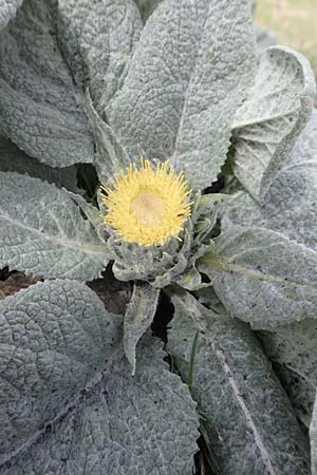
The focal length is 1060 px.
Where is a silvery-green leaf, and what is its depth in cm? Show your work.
Pixel: (138, 318)
Edge pixels: (132, 374), (147, 284)
Size in the image = sqrt((147 - 132)**2 + (374 - 284)**2) = 91 px
Actual size ~ 4.2 cm
Distance = focal length * actual size / size in the image = 1060 * 4.2 / 91 = 48.9 cm
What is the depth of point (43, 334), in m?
0.450
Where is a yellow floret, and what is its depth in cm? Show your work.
Pixel: (147, 204)
Edge pixels: (106, 223), (187, 186)
Size in the image = sqrt((187 - 106)**2 + (223 - 186)**2) = 89 px
Actual size ~ 4.0 cm
Distance = focal length * actual size / size in the image = 1060 * 4.0 / 89 = 47.6 cm
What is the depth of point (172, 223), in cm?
47.3
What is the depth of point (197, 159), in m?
0.520
